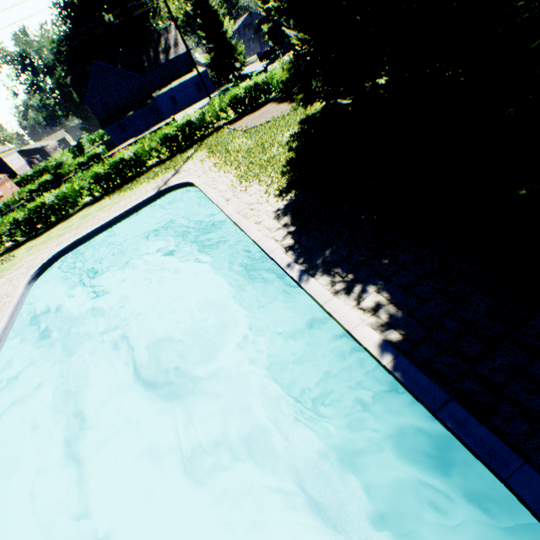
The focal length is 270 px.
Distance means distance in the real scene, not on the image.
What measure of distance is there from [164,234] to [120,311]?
5.90m

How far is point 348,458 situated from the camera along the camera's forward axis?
5320 mm

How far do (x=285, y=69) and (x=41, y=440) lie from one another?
18.3m

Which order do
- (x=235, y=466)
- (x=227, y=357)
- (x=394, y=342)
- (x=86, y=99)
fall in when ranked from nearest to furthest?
(x=394, y=342) → (x=235, y=466) → (x=227, y=357) → (x=86, y=99)

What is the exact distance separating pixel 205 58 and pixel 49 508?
178ft

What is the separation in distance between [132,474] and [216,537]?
2958 mm

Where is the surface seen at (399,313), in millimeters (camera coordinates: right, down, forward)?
(2265, 760, 4723)

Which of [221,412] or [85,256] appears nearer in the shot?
[221,412]

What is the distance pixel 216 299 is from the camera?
1098 cm

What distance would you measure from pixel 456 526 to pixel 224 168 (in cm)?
1469

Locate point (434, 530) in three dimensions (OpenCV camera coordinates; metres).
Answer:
(2.57, 4.05, 4.20)

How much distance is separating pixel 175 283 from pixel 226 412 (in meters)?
7.84

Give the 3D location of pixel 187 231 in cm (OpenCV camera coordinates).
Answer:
(-547, -255, 1794)

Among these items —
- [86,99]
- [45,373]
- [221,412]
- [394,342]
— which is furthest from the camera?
[86,99]

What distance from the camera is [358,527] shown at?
15.0 ft

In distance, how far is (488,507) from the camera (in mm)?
4062

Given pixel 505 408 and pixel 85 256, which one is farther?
pixel 85 256

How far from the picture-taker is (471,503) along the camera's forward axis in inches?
167

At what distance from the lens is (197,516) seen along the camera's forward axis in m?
5.62

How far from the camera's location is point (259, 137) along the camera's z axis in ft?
52.7

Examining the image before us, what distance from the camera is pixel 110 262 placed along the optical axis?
1677cm

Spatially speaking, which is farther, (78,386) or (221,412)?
(78,386)

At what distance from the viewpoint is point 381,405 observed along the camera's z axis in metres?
5.77
